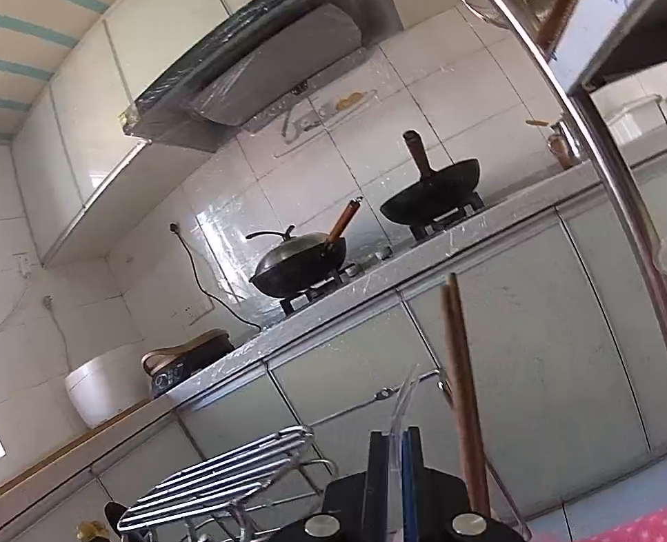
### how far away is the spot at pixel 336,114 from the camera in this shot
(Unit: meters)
1.51

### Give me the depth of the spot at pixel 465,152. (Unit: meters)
1.38

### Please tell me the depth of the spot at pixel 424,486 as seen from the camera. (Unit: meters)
0.09

